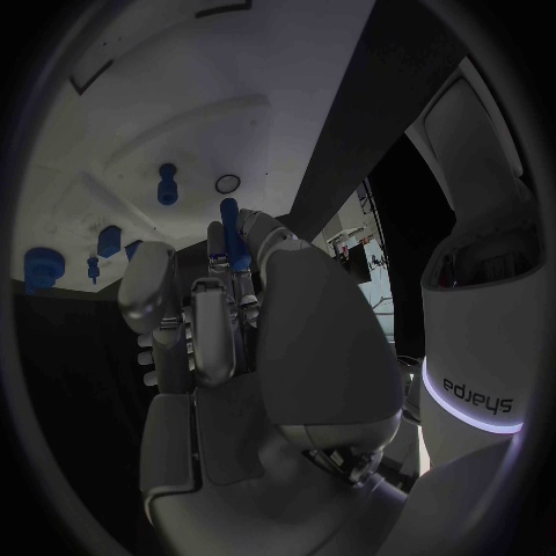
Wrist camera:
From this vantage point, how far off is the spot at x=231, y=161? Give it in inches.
Approx. 4.0 inches.
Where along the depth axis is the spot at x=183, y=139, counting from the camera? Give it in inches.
Approx. 2.7 inches.
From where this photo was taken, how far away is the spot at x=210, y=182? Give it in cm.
Approx. 11.4 centimetres.
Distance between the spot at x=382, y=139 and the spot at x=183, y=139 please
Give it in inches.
Approx. 7.6 inches.
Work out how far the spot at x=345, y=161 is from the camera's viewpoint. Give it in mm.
Approx. 153 millimetres.
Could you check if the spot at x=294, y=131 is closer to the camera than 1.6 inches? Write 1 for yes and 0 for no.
0
